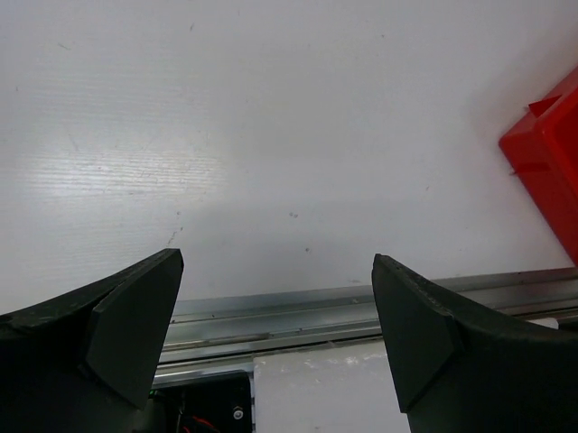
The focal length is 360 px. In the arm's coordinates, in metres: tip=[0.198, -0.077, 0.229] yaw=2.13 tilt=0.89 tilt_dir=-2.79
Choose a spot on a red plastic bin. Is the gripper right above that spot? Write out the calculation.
Red plastic bin: at (540, 144)
Going straight down, the gripper lands at: (230, 230)
Offset right in the picture ≈ 0.316 m
Offset up in the picture ≈ 0.094 m
Picture right, in the arm's axes = (cos(yaw), sin(yaw)) = (cos(2.13), sin(2.13)) = (-0.531, 0.848)
Picture up, in the arm's axes = (-sin(yaw), cos(yaw)) = (-0.848, -0.531)
Move = offset right · picture right + offset up · picture up = 0.316 · (-0.531, 0.848) + 0.094 · (-0.848, -0.531) = (-0.248, 0.218) m
Target = tip + move = (0.198, -0.077) + (-0.248, 0.218) = (-0.050, 0.141) m
Length of the move = √((-0.248)² + 0.218²) = 0.330 m
Lined up (within 0.02 m)? 0.330 ≥ 0.02, so no
